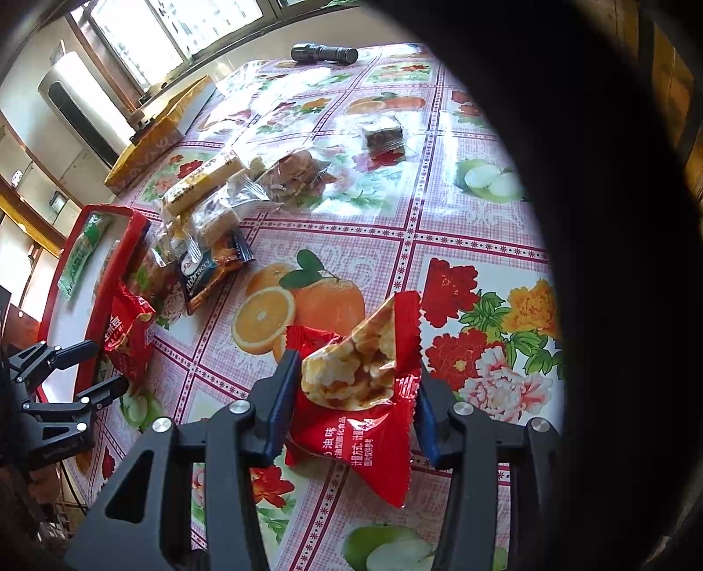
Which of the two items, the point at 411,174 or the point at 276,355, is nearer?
the point at 276,355

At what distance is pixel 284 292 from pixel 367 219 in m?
0.072

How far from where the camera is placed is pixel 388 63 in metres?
0.314

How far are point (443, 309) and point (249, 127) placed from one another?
0.335 m

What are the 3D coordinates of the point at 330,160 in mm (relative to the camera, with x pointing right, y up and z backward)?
(-16, 113, -216)

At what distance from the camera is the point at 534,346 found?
111mm

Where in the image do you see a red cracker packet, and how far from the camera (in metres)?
(358, 395), 0.088 metres

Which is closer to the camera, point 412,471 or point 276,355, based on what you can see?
point 412,471

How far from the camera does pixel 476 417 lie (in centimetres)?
7.0

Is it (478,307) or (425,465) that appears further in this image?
(478,307)

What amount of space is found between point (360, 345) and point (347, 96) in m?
0.322

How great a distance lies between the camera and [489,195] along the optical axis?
0.515 feet

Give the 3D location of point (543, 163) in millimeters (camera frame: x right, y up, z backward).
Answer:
(154, 101, -156)

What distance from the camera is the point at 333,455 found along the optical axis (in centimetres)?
7.9

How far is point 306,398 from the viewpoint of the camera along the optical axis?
3.74 inches

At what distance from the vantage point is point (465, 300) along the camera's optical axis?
133 millimetres

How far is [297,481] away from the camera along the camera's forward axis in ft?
0.374

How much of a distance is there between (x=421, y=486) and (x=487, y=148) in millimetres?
234

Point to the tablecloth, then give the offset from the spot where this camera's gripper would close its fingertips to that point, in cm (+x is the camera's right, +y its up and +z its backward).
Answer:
[439,245], offset (5.2, 6.3, -2.3)
